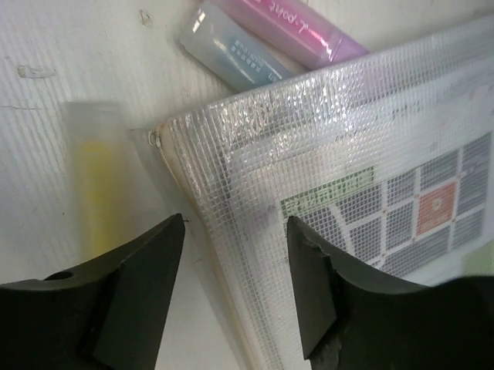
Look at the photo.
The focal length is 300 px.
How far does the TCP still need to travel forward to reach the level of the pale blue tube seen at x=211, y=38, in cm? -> 5.9 centimeters
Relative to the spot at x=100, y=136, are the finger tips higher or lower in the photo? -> lower
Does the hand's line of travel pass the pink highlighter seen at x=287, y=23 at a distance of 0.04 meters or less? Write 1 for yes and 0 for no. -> 0
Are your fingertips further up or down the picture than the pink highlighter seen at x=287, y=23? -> down
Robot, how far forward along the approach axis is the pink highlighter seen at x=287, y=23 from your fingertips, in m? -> 0.067 meters
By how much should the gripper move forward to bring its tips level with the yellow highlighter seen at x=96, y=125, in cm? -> 2.8 centimeters
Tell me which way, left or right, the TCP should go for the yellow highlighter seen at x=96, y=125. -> left
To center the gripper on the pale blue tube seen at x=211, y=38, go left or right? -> left
